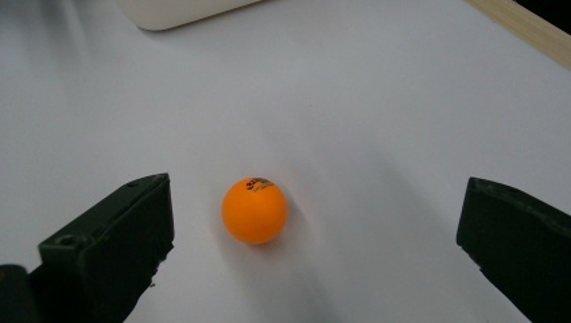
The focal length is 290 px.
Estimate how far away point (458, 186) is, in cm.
21.6
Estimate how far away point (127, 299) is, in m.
0.066
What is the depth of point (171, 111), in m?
0.244
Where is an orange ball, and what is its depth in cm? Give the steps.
Location: (255, 203)
Edge pixels: (240, 240), (269, 182)
Size in the image = sqrt((269 - 240)^2 + (240 - 182)^2) = 65 px
True size: about 3.7 cm
Depth = focal length * true size / size in the image = 290 * 3.7 / 65 = 16.5 cm
